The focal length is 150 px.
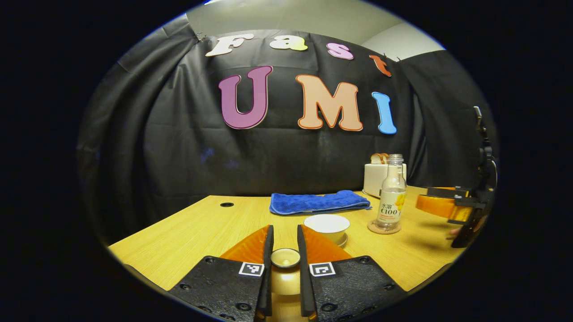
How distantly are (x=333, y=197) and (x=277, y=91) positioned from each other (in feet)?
1.895

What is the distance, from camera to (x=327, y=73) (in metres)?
0.608

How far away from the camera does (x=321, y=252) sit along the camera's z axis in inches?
3.49

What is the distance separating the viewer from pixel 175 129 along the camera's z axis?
52.5 centimetres

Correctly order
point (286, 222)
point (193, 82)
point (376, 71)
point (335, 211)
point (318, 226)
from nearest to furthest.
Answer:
point (318, 226) < point (286, 222) < point (335, 211) < point (193, 82) < point (376, 71)

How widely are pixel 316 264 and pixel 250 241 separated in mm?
65

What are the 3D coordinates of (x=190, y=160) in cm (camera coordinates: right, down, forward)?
(-45.4, -2.1, 57.8)

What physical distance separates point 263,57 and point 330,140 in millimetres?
634

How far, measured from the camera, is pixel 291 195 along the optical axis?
532mm

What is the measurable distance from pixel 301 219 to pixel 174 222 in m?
0.369

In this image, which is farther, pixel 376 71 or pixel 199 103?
pixel 376 71

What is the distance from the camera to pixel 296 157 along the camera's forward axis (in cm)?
62.3

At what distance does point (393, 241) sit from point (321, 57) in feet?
3.229

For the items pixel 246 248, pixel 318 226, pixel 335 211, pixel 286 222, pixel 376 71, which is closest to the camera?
pixel 246 248

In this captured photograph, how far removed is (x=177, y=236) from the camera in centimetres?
21.3

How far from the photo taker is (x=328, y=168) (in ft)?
2.087

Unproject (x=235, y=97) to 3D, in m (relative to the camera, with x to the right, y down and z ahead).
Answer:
(-0.227, -0.343, 0.557)

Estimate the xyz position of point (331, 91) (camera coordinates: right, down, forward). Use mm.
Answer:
(230, -417, 611)

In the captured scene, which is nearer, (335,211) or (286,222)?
(286,222)

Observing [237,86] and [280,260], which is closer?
[280,260]

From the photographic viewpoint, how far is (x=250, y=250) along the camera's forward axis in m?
0.092

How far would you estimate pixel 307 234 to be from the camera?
12.5 cm

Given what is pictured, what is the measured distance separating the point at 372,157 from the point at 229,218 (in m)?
0.640
